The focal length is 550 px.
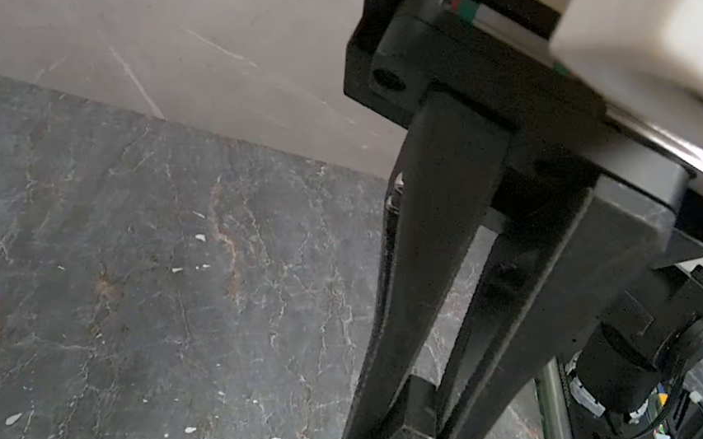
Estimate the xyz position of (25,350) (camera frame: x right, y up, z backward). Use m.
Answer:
(-0.225, -0.086, -0.409)

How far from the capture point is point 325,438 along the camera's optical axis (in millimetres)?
391

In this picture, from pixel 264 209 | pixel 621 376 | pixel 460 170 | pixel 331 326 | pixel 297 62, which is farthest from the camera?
pixel 297 62

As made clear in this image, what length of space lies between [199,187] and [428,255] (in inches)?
20.34

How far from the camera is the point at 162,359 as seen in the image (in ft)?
1.38

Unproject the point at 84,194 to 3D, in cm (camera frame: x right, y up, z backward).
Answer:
(-24.9, 2.1, -55.5)

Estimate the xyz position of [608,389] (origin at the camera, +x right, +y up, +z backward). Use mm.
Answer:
(210, -129, -427)

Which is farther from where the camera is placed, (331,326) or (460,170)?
(331,326)

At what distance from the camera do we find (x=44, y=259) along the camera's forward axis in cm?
47.9

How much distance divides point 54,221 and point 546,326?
503 mm

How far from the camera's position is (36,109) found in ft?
2.14

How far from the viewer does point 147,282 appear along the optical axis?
0.48 meters

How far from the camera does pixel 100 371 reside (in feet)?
1.32

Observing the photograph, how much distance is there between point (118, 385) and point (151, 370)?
0.02m

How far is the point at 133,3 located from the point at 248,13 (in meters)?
0.14

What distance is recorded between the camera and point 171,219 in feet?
1.80

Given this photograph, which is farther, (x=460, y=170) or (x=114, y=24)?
(x=114, y=24)

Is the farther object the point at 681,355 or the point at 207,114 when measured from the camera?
the point at 207,114

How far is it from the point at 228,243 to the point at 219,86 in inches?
10.39

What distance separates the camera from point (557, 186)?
0.12m

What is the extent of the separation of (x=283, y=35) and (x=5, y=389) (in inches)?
17.85

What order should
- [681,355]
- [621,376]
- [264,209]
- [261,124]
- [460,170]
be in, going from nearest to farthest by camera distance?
[460,170]
[681,355]
[621,376]
[264,209]
[261,124]

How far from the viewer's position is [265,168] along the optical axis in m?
0.65
